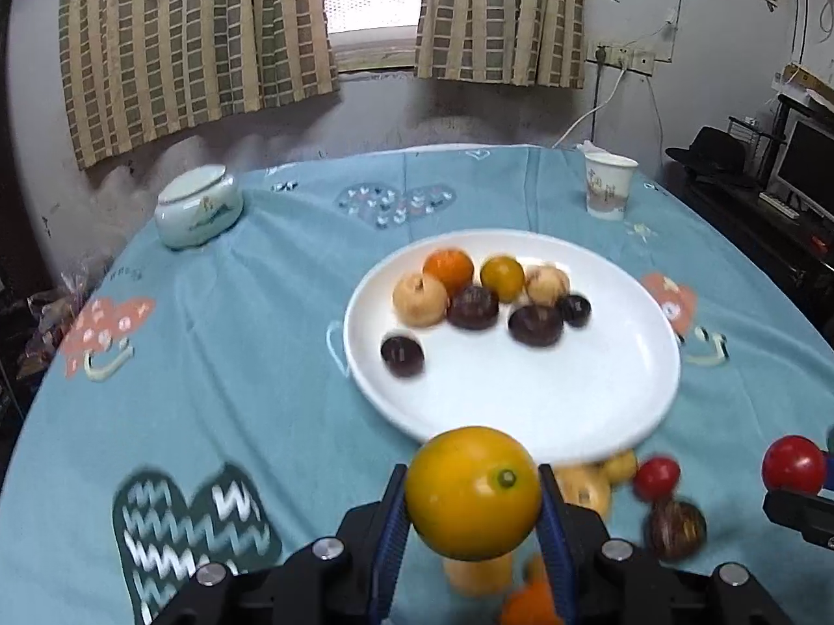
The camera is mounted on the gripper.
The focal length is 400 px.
How wide should I open the fingers to get around the yellow-orange citrus at (472, 492)? (in m)
Answer: It measures about 0.04 meters.
Estimate the distance from the camera to the desk at (262, 362). (in m)
Answer: The desk at (262, 362) sits about 0.29 meters away.
Work out which of the paper cup at (608, 186) and the white plate at (535, 388) is closer to the camera.
Answer: The white plate, I think.
Of the lidded ceramic jar at (197, 204) and the yellow-orange citrus at (472, 492), which lies nearer to the camera?
Answer: Looks like the yellow-orange citrus.
